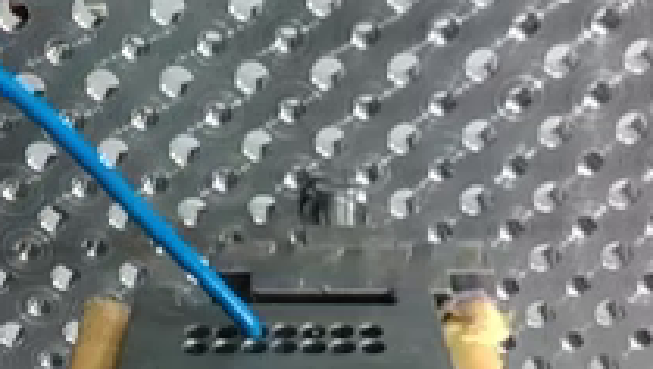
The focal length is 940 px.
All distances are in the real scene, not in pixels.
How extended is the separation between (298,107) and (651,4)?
0.094 m

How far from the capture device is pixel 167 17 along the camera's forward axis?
0.245 metres

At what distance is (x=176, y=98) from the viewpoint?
25.4 cm

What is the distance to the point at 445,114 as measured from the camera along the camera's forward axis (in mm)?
257

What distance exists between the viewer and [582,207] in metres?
0.271

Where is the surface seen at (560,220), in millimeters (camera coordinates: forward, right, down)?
(273, 67, 10)

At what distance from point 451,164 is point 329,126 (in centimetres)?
3.6

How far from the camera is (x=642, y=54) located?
251mm

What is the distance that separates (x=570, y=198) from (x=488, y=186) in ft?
0.077

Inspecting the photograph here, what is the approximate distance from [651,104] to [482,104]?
0.146 feet

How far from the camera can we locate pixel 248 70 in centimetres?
25.4

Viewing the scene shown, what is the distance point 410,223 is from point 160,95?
0.263 feet

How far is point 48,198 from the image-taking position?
266 mm

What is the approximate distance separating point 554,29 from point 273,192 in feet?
0.286

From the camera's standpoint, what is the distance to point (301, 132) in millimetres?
259

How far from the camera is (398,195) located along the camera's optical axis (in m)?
0.269

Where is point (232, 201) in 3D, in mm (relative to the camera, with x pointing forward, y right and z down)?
(268, -27, 5)

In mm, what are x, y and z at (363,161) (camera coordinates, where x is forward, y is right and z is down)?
(263, 10, -7)
